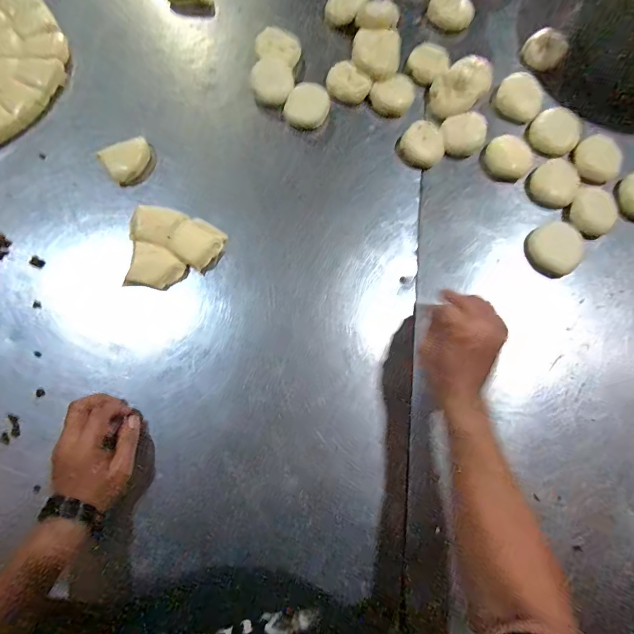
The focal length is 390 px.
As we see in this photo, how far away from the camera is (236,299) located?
1.628ft

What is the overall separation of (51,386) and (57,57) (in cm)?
47.1

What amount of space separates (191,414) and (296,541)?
0.629 feet

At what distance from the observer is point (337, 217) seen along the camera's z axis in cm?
53.4

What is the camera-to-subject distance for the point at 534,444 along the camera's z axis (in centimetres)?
47.5

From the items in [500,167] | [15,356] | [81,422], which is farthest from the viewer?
[500,167]

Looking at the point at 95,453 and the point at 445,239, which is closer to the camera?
the point at 95,453

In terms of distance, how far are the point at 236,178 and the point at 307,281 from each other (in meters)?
0.177

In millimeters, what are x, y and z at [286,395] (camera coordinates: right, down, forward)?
(-38, 98, 488)

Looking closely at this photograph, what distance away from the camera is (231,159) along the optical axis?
544 millimetres

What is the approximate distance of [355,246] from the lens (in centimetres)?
52.4

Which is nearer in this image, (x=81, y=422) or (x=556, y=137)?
(x=81, y=422)

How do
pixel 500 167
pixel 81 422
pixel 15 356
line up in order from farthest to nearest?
pixel 500 167
pixel 15 356
pixel 81 422

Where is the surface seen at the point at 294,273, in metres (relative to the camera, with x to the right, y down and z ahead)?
(-0.029, -0.056, 0.508)

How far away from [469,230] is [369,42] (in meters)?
0.309

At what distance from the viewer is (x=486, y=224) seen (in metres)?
0.535

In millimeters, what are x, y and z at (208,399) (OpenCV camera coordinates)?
(-134, 103, 480)

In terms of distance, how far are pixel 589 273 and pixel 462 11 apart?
17.34 inches

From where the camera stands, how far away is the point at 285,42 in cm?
55.3

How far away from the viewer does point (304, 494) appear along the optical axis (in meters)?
0.454

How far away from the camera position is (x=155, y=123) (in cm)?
54.9

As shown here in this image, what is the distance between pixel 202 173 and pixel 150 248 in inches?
5.11
